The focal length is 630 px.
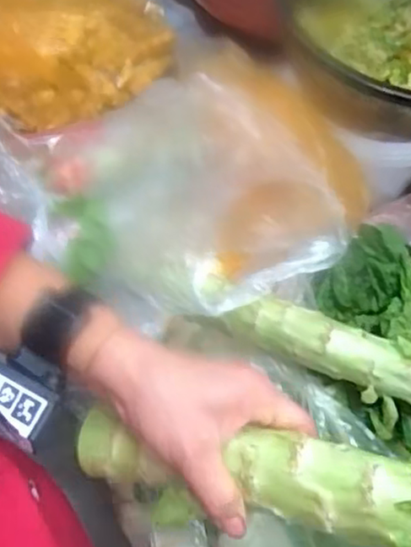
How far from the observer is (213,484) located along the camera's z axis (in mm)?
372

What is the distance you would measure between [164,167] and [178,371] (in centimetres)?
31.4

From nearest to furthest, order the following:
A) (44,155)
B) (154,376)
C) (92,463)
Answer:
(154,376) → (92,463) → (44,155)

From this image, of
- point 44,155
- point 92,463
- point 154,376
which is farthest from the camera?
point 44,155

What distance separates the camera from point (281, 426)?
1.308 ft

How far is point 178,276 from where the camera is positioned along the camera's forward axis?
52.3cm

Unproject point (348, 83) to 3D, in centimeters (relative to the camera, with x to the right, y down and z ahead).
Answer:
(13.3, -17.9, 59.1)

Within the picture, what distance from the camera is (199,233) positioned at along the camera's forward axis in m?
0.576

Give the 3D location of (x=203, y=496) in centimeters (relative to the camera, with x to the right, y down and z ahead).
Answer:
(-0.3, 12.0, 37.4)

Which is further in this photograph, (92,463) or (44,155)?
(44,155)

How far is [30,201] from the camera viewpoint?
54.2cm

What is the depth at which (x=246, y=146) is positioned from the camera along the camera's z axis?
582 mm

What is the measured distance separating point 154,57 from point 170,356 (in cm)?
60.9

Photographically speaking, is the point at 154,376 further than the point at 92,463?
No

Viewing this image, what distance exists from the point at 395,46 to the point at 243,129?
0.264 metres

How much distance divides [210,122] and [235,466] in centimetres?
35.1

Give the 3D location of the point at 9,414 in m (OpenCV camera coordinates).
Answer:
(-0.118, 0.083, 0.382)

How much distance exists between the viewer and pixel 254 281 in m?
0.505

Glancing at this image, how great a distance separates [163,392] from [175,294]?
0.508ft

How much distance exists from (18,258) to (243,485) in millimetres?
196

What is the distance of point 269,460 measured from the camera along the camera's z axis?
378mm

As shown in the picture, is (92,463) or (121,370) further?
(92,463)

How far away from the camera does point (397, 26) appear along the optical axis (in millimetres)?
738
